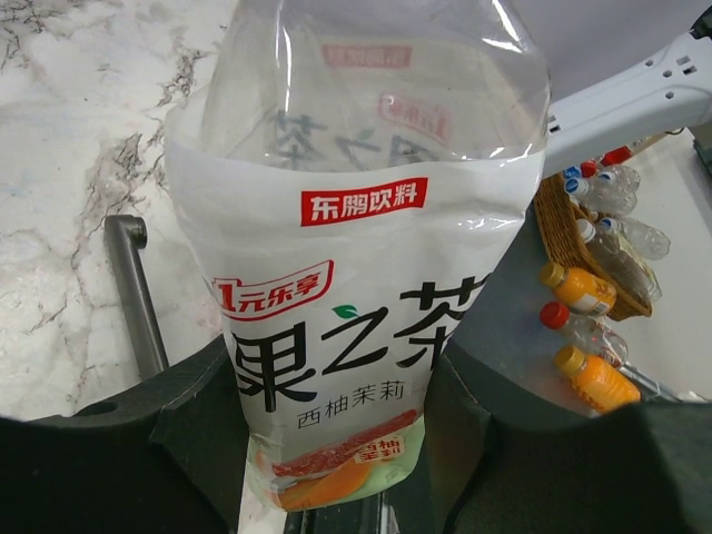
What's the distance from my viewpoint to the point at 110,240? Roughly is fine. Use a full sentence.
The range from the camera to the point at 110,240 is 12 in.
Tell me how far into the scene the point at 387,429 sits, measured from the camera. Roughly is fine. Use a full sentence.
Seen from the camera, the point at 387,429 lies at a depth of 5 in.
Please estimate how far the point at 422,306 lies from the point at 110,240. Roughly is fine. Use a full sentence.
The distance of the point at 422,306 from the point at 110,240 is about 11 in.
The point at 147,278 and the point at 196,365: which of them is farther from the lens? Use a full sentence.
Of the pair the point at 147,278 and the point at 196,365, the one farther out is the point at 147,278.
depth check: the point at 422,306 vs the point at 135,195, which is farther
Use a full sentence.
Between the point at 422,306 and the point at 135,195, the one lying at greater depth is the point at 135,195.
Could you tell me how far apart the point at 196,365 and the point at 147,278 really are? Roughly is fine. Use a full sentence.
The vector from the point at 196,365 to the point at 147,278 has a length of 10 in.
